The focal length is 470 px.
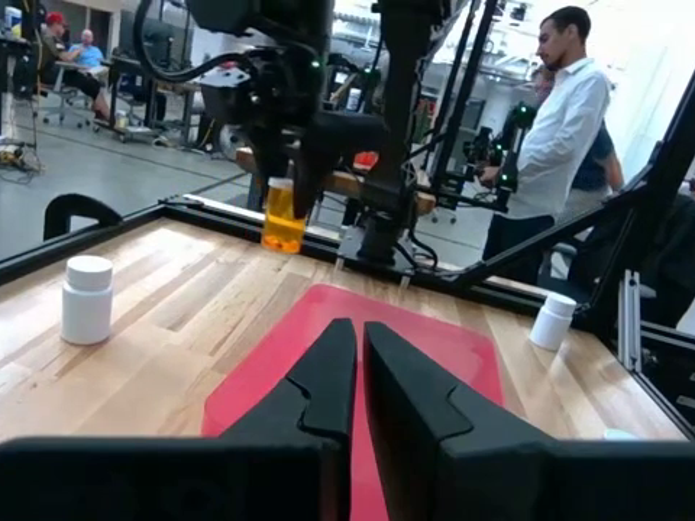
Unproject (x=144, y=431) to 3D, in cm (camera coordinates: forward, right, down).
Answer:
(32.2, -14.5, 12.2)

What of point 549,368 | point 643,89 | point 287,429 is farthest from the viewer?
point 643,89

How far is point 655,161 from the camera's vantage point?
69.7 cm

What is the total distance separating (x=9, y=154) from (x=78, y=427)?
12.859ft

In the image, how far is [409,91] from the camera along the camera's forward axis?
62.7cm

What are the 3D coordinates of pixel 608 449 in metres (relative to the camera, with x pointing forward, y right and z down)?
(0.037, 0.020, 0.015)

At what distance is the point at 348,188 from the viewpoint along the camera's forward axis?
719 mm

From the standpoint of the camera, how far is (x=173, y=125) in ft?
15.292

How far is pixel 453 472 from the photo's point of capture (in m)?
0.056

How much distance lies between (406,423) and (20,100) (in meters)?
4.702

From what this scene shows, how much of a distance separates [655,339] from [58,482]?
2.807 feet

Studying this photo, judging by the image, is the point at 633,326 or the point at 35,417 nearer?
the point at 35,417

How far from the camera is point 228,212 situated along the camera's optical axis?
0.822 metres

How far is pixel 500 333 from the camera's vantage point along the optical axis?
653mm

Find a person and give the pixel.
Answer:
[563,123]

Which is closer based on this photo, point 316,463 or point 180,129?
point 316,463

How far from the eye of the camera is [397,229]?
741mm

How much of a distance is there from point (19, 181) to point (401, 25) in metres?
3.572
